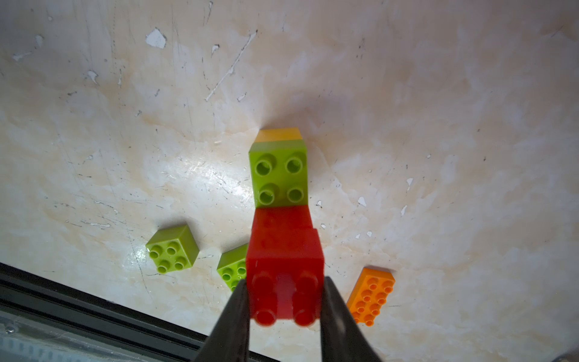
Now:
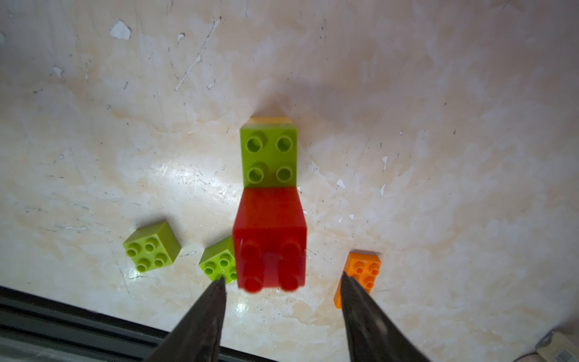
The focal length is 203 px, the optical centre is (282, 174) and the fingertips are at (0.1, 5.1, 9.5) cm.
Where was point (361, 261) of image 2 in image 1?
[375, 277]
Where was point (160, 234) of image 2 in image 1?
[181, 239]
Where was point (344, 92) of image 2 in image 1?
[375, 112]
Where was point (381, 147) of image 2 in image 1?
[406, 168]
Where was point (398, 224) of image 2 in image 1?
[416, 244]
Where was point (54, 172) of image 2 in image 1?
[83, 171]
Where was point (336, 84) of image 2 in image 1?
[368, 104]
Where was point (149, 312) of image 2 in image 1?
[164, 307]
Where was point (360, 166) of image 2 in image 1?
[383, 186]
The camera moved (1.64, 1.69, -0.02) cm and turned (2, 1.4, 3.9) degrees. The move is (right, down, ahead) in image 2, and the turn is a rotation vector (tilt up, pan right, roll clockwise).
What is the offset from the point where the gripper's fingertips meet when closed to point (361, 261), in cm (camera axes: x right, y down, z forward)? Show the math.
In image 1: (375, 277)
Lens distortion: small
With the camera's turn undone = (375, 277) rotated by (-2, -1.4, -3.9) degrees = (378, 278)
Parallax in x = 378 - 361 = 17 px
Pixels from centre = 378 - 282 = 96 px
Depth = (focal length · move right - pixels from centre · move ahead) / parallax = (203 · 1.64 - 96 · (-0.02)) / 17 = (332.92 - (-1.92)) / 17 = 334.84 / 17 = 19.7 cm
Right of the camera ≈ 7.7 cm
Down from the camera ≈ 7.9 cm
From the fingertips = (right, down, depth) - fingertips = (7.7, 7.9, 19.7) - (0.1, 5.1, 9.5) = (7.6, 2.8, 10.2) cm
Between the fingers? no
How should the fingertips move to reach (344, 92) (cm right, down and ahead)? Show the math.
In image 1: (375, 112)
Lens distortion: small
With the camera's turn undone = (375, 112) rotated by (-2, -1.4, -3.9) degrees = (364, 114)
Parallax in y = 114 - 92 = 22 px
Pixels from centre = 114 - 174 = -60 px
Depth = (focal length · move down - pixels from centre · move ahead) / parallax = (203 · 1.69 - (-60) · (-0.02)) / 22 = (343.07 - 1.2) / 22 = 341.87 / 22 = 15.5 cm
Right of the camera ≈ 4.7 cm
Down from the camera ≈ -5.8 cm
From the fingertips = (right, down, depth) - fingertips = (4.7, -5.8, 15.5) - (0.1, 5.1, 9.5) = (4.6, -10.9, 6.0) cm
Between the fingers? no
